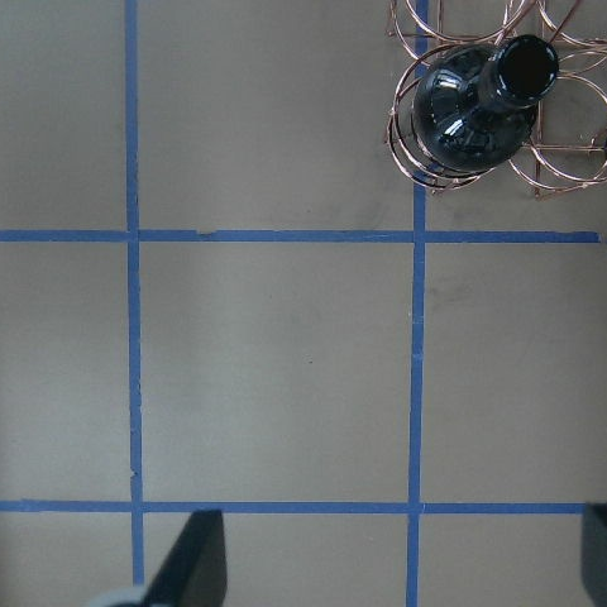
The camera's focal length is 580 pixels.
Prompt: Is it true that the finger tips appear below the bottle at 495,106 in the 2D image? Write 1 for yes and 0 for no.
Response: 1

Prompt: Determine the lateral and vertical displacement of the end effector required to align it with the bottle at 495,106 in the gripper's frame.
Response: right: 5.1 cm and up: 13.8 cm

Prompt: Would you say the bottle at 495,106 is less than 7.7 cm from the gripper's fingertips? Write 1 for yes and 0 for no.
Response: 0

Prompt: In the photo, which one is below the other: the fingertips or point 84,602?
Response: point 84,602

